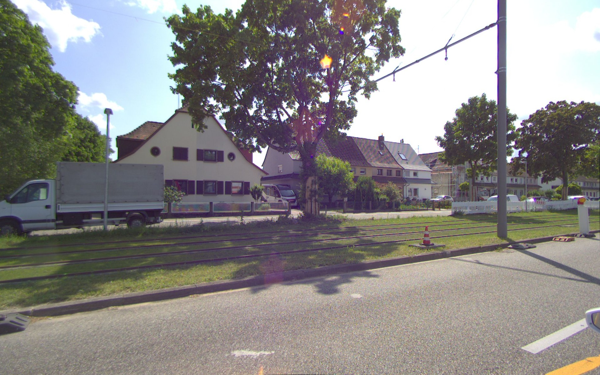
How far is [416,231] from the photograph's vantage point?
40.9ft

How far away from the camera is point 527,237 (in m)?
10.6

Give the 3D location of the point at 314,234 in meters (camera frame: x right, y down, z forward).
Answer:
(0.46, 1.63, 11.80)

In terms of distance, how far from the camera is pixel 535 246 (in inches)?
367

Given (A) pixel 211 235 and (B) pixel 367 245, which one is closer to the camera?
(B) pixel 367 245

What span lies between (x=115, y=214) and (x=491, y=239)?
14.3 metres

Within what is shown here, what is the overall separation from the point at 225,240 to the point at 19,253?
16.9 feet

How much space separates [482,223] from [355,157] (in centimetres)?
2914

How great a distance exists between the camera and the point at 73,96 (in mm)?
12831

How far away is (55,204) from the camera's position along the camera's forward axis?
11665 mm

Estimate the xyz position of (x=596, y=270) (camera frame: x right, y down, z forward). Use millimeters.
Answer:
(5922, 1550, 6187)

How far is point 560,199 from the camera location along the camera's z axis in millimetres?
33688

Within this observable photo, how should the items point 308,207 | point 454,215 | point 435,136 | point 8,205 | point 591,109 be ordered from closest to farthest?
point 8,205, point 308,207, point 454,215, point 435,136, point 591,109

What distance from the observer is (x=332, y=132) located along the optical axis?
19.8 metres

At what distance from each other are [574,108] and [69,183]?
1700 inches

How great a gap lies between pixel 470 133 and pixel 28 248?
30.9 m

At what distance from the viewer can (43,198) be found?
11549 millimetres

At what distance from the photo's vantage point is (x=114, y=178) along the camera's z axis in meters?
12.7

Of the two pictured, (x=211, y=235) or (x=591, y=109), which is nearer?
(x=211, y=235)

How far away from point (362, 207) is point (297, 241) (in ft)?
69.1

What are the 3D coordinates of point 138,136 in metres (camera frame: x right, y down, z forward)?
(-14.28, -4.44, 26.79)

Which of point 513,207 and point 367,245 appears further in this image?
point 513,207

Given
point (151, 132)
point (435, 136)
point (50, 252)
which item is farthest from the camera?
point (435, 136)
